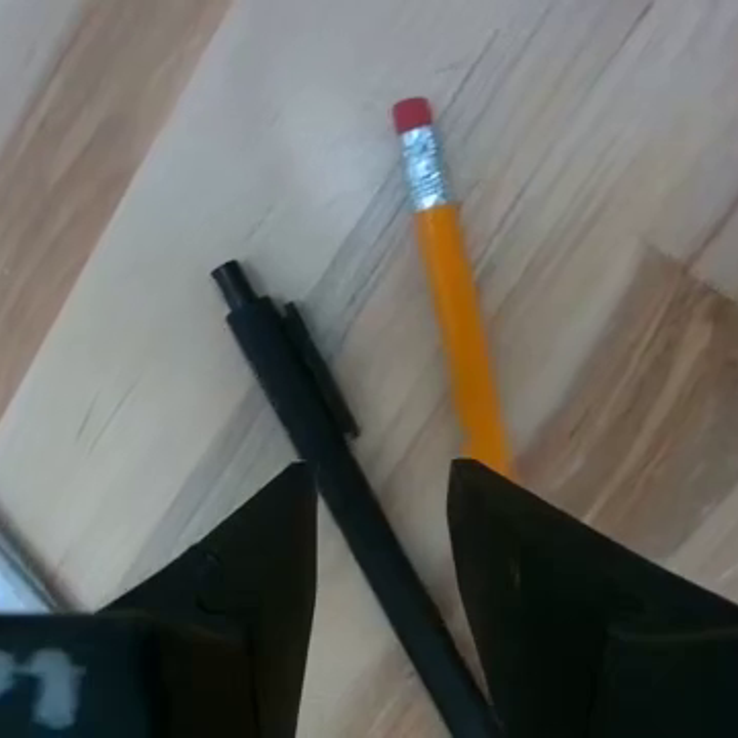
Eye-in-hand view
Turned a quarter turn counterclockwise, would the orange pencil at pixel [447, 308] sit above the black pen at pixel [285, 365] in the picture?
Yes.

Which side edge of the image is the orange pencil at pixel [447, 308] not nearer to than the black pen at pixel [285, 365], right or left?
Left.

